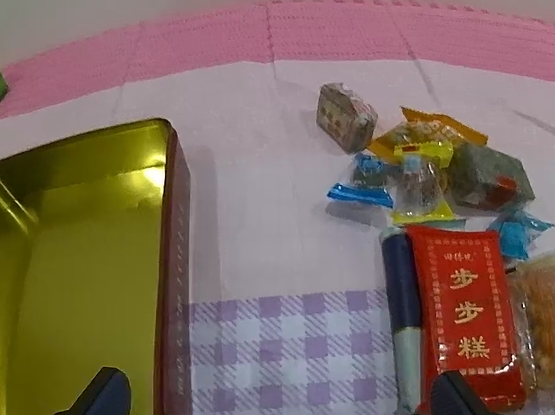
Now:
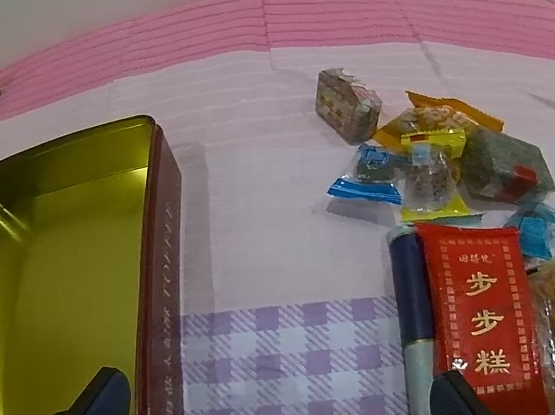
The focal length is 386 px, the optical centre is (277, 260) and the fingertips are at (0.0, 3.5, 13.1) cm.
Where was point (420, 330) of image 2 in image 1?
[408, 319]
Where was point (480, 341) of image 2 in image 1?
[462, 329]
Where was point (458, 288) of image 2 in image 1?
[442, 282]
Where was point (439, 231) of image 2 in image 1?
[427, 233]
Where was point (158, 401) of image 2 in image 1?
[172, 378]
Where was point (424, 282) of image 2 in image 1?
[412, 277]
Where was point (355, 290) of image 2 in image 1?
[350, 284]
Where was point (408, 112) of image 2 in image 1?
[401, 126]
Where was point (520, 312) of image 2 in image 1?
[499, 304]
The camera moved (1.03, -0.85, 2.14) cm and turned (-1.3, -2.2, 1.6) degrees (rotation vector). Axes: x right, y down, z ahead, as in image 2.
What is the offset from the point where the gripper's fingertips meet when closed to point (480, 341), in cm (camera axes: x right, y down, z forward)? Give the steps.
In image 1: (462, 329)
Lens distortion: too large to triangulate
Depth ≈ 15.7 cm
Right of the camera ≈ 9.3 cm
Down from the camera ≈ 3.7 cm
Offset = (right, down, depth) - fingertips = (9.3, 3.7, 15.7) - (0.0, 3.5, 13.1) = (9.3, 0.2, 2.6) cm
Between the fingers? no
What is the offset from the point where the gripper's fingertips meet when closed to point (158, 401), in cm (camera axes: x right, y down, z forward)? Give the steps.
In image 1: (172, 378)
Lens distortion: too large to triangulate
Depth ≈ 15.4 cm
Right of the camera ≈ -5.1 cm
Down from the camera ≈ 6.1 cm
Offset = (right, down, depth) - fingertips = (-5.1, 6.1, 15.4) - (0.0, 3.5, 13.1) = (-5.1, 2.6, 2.3) cm
Between the fingers? no
